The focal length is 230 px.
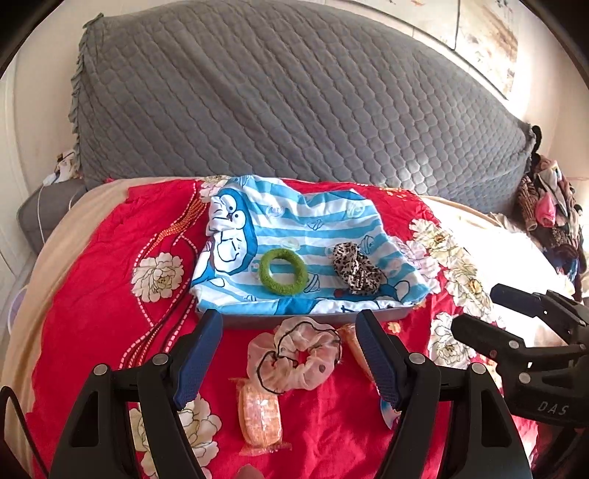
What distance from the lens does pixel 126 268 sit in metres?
0.292

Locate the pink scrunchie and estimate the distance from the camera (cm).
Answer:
[294, 355], 23.4 cm

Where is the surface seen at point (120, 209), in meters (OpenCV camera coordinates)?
(-0.364, -0.091, 0.378)

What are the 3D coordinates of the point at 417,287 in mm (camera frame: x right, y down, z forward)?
(175, 48, 279)

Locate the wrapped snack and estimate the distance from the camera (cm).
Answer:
[259,414], 18.9 cm

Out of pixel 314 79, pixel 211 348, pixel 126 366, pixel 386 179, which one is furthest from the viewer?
pixel 386 179

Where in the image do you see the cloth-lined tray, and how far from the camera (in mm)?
[325, 301], 282 mm

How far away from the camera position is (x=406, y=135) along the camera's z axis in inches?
23.78

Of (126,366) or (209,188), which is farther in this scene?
(209,188)

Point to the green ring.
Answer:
(282, 271)

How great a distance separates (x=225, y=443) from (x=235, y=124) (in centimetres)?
65.6

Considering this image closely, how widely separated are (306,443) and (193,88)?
0.734 meters

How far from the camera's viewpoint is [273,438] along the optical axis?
174 mm

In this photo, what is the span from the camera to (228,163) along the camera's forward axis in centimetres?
58.6

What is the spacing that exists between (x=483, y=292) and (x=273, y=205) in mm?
463

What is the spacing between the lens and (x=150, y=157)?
1.702 feet

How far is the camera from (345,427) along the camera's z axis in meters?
0.196

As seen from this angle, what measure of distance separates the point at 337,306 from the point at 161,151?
60.0cm

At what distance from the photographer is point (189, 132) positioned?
1.677 feet

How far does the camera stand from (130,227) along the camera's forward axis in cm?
35.0

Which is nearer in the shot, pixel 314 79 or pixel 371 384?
pixel 371 384
